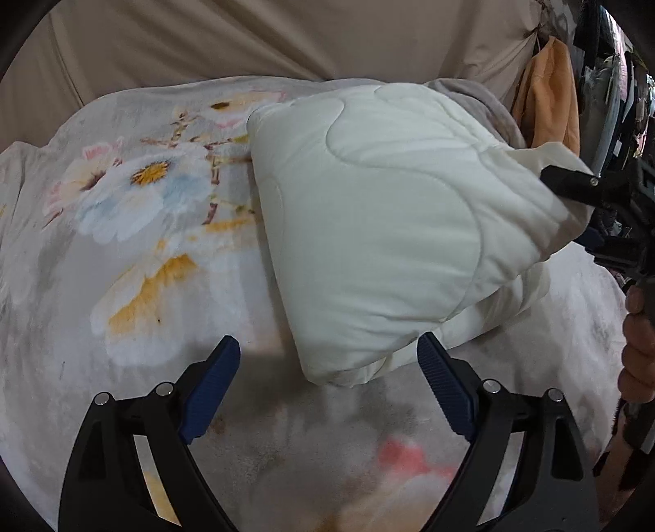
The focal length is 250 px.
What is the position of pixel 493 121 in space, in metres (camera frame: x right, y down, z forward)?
(0.481, -0.415, 0.517)

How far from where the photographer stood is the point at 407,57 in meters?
0.477

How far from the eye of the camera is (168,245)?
205 millimetres

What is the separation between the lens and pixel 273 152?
0.179 m

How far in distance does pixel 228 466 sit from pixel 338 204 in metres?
0.169

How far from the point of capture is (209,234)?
0.724ft

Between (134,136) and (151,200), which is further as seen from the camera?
(134,136)

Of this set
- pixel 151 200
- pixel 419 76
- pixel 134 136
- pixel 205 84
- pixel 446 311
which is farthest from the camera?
pixel 419 76

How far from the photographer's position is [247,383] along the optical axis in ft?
0.478

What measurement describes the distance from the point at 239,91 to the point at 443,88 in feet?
1.708

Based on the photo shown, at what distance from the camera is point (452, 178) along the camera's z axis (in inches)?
4.56

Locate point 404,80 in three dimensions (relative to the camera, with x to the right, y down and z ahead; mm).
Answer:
(219, -522, 544)

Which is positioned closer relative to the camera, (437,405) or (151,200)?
(437,405)

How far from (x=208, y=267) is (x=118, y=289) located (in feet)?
0.306

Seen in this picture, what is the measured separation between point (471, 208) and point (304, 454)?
16.9 cm

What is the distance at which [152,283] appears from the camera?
0.177m

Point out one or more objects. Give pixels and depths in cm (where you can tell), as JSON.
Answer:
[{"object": "grey floral blanket", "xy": [135, 253], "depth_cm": 19.3}, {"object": "folded cream quilted garment", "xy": [381, 229], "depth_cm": 11.9}, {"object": "orange garment", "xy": [548, 89]}]

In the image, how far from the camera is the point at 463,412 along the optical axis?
6.2 cm
